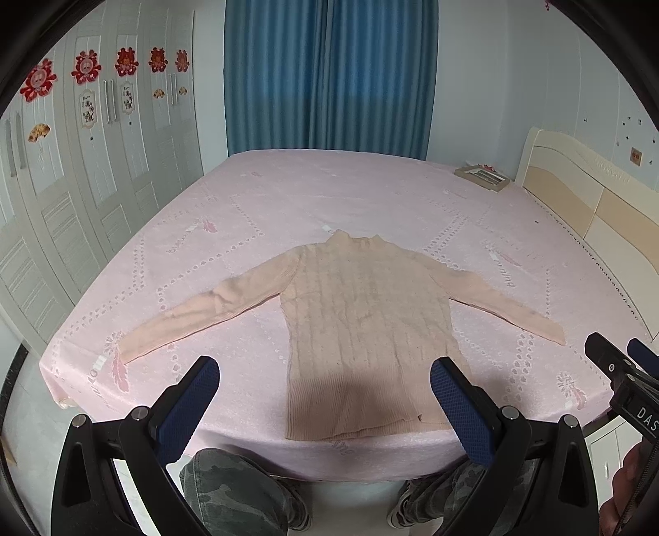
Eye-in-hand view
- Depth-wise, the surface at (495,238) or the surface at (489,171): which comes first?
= surface at (495,238)
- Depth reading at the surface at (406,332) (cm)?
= 46.1
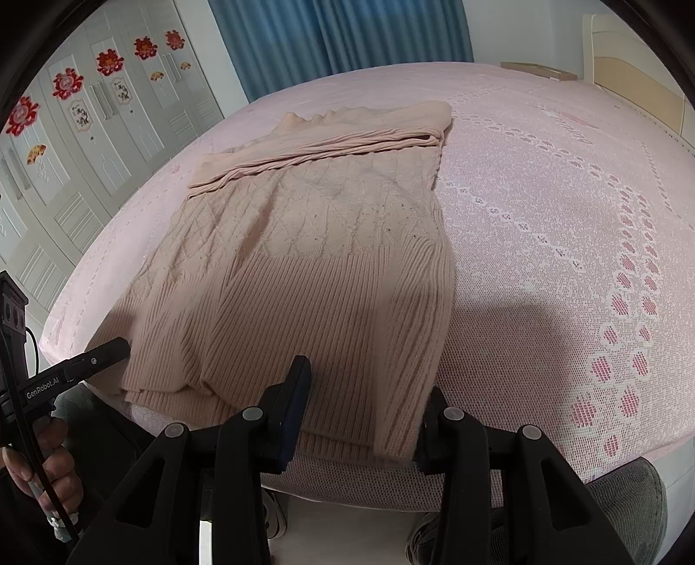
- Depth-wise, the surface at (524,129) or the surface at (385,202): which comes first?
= surface at (385,202)
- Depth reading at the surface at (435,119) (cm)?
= 26.3
